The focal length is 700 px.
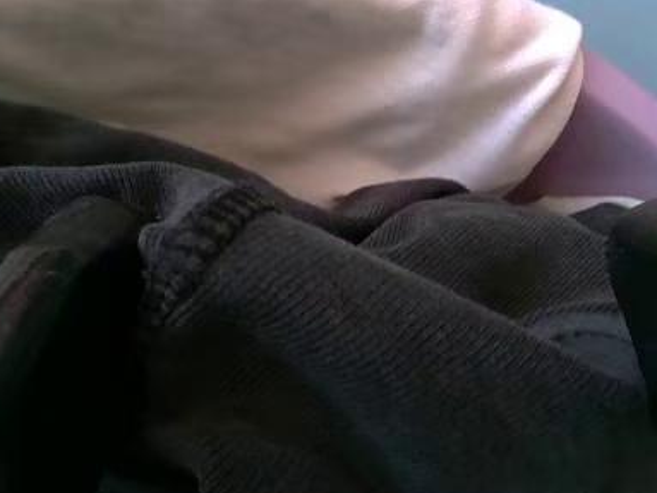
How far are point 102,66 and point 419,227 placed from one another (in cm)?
6.3

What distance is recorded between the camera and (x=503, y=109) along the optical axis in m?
0.14

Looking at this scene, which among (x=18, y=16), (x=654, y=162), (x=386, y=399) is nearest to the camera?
(x=386, y=399)

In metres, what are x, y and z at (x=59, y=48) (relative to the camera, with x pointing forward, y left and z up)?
(0.114, 0.045, 0.033)

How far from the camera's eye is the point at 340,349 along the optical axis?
8.2cm

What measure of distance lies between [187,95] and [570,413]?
0.282 feet

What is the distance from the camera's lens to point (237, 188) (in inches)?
3.62

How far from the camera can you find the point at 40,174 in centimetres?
8.9

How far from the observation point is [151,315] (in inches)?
3.34

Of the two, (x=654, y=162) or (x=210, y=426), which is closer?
(x=210, y=426)

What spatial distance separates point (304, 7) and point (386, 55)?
0.02m

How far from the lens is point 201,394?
0.09 meters

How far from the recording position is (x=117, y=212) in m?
0.09

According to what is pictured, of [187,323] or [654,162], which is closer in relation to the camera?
[187,323]

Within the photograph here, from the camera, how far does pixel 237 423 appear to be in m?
0.09

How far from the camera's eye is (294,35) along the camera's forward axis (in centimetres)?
12.8

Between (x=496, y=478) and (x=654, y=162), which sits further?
(x=654, y=162)

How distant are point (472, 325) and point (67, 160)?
0.07m

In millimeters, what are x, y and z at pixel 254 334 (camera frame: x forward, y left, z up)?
(83, 9, -10)

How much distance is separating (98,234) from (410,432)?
4.3 cm

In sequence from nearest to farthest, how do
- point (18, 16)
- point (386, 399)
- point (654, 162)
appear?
point (386, 399), point (18, 16), point (654, 162)

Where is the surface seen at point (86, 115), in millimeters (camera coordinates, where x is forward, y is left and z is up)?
(123, 43, 23)

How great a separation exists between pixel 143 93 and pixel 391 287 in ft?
0.22
